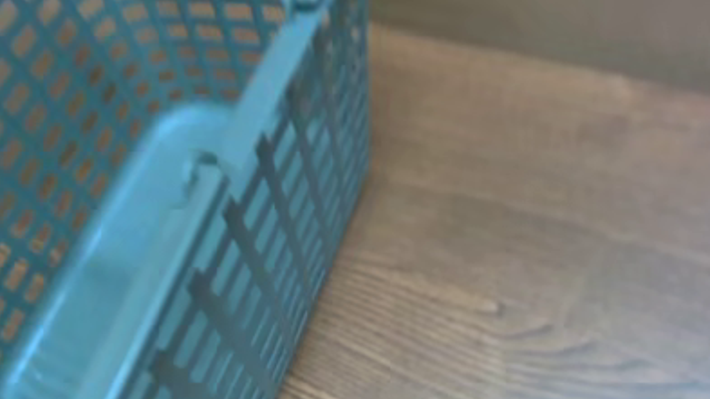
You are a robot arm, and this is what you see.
Which is the more faraway one, the surface at (214, 89) or the surface at (82, 69)? the surface at (214, 89)
What is the direct line distance between the surface at (214, 89) and the surface at (82, 69)? Use millimetres. No need to be exact. around 123 millimeters
Estimate the camera's range to the surface at (698, 100). Use millimetres. No need to be exact. around 546 millimeters
quick q: the surface at (497, 275) under 700 millimeters from the cam? yes
So how much further back is the surface at (588, 176) than the surface at (208, 351), then? Use millimetres. No need to be exact. around 253 millimeters
Say the depth of the surface at (492, 92). Use millimetres. No need to be exact. around 584 millimeters
Give me the direct distance from the surface at (698, 100) to the surface at (492, 92). Use millimetres. No need to be exact. around 167 millimeters
